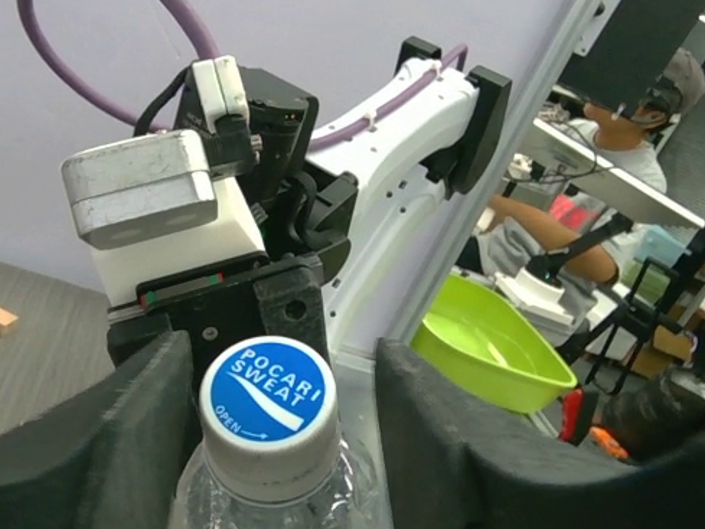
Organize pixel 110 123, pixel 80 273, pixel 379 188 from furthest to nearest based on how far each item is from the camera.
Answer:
pixel 80 273, pixel 110 123, pixel 379 188

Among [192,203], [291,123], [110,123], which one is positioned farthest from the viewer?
[110,123]

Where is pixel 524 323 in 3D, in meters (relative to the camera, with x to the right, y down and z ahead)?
(0.301, 0.106, 1.144)

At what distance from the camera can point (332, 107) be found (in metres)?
0.760

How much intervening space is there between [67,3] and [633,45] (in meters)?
0.771

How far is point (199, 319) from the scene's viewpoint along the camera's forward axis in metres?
0.215

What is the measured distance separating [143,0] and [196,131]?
576 mm

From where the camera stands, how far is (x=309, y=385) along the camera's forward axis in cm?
13.0

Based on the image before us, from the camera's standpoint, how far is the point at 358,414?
2.574 feet

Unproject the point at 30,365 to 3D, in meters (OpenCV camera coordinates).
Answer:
(-0.320, 0.101, 0.588)

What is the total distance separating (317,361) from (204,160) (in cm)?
8.0

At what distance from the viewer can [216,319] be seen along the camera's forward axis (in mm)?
218

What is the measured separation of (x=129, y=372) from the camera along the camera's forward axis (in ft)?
0.364

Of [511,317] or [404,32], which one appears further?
[511,317]

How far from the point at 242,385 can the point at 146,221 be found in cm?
7.4

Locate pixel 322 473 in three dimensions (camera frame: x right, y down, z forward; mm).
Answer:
(-7, 45, 132)

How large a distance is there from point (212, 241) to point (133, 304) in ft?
0.120

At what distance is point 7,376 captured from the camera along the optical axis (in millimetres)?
559

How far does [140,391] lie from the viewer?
0.101 meters

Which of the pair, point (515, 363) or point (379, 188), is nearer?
point (379, 188)

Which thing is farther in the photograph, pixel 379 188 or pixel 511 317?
pixel 511 317

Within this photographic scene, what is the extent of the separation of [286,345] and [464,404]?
0.049m

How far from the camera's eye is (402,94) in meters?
0.457
